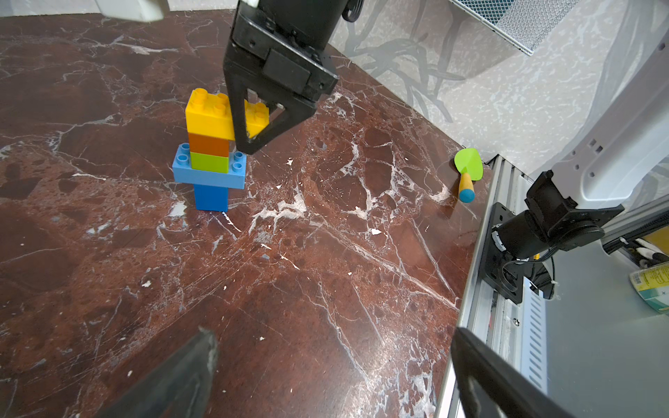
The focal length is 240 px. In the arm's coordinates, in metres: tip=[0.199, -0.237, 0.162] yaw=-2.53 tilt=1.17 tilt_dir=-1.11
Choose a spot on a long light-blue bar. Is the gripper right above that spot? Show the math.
Long light-blue bar: at (208, 179)
Spot straight below the gripper: (276, 376)
Gap right in the picture ~ -0.098 m
Gap up in the picture ~ 0.144 m
Picture right, in the arm's axes = (cos(yaw), sin(yaw)) = (cos(-2.53), sin(-2.53)) = (-0.819, -0.574)
Picture up, in the arm's axes = (-sin(yaw), cos(yaw)) = (0.574, -0.819)
Move = gap right * picture right + gap up * picture up = -0.098 * (-0.819, -0.574) + 0.144 * (0.574, -0.819) = (0.163, -0.062) m
Target = tip + move = (0.199, -0.237) + (0.163, -0.062) = (0.362, -0.299) m
Distance to move = sqrt(0.163**2 + (-0.062)**2) = 0.174 m
Lined up (within 0.02 m)? 0.174 >= 0.02, so no
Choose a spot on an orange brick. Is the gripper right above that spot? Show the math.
Orange brick: at (208, 144)
Spot straight below the gripper: (276, 376)
Gap right in the picture ~ -0.096 m
Gap up in the picture ~ 0.147 m
Picture right, in the arm's axes = (cos(yaw), sin(yaw)) = (cos(-2.53), sin(-2.53)) = (-0.819, -0.574)
Picture up, in the arm's axes = (-sin(yaw), cos(yaw)) = (0.574, -0.819)
Move = gap right * picture right + gap up * picture up = -0.096 * (-0.819, -0.574) + 0.147 * (0.574, -0.819) = (0.163, -0.065) m
Target = tip + move = (0.199, -0.237) + (0.163, -0.065) = (0.362, -0.302) m
Distance to move = sqrt(0.163**2 + (-0.065)**2) = 0.175 m
Lined up (within 0.02 m)? 0.175 >= 0.02, so no
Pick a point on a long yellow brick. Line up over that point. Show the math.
Long yellow brick: at (208, 116)
Spot straight below the gripper: (276, 376)
Gap right in the picture ~ -0.096 m
Gap up in the picture ~ 0.149 m
Picture right, in the arm's axes = (cos(yaw), sin(yaw)) = (cos(-2.53), sin(-2.53)) = (-0.819, -0.574)
Picture up, in the arm's axes = (-sin(yaw), cos(yaw)) = (0.574, -0.819)
Move = gap right * picture right + gap up * picture up = -0.096 * (-0.819, -0.574) + 0.149 * (0.574, -0.819) = (0.164, -0.067) m
Target = tip + move = (0.199, -0.237) + (0.164, -0.067) = (0.363, -0.304) m
Distance to move = sqrt(0.164**2 + (-0.067)**2) = 0.177 m
Already lined up (within 0.02 m)? 0.177 >= 0.02, so no
